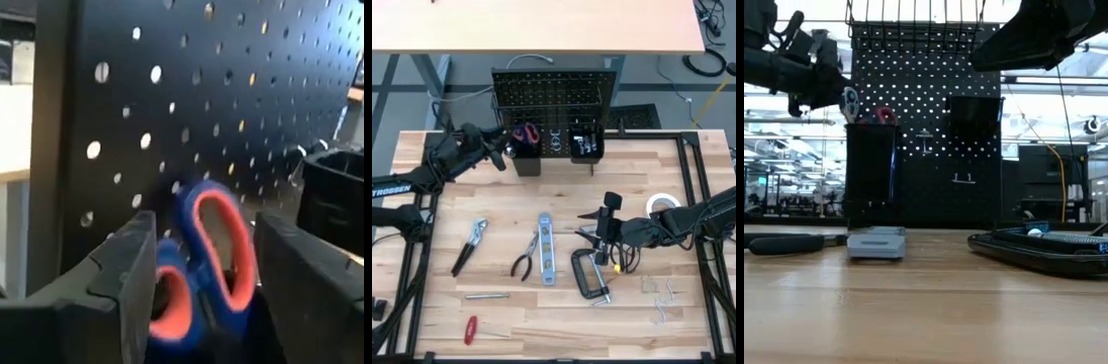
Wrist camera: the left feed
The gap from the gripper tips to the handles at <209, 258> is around 0.060 metres.
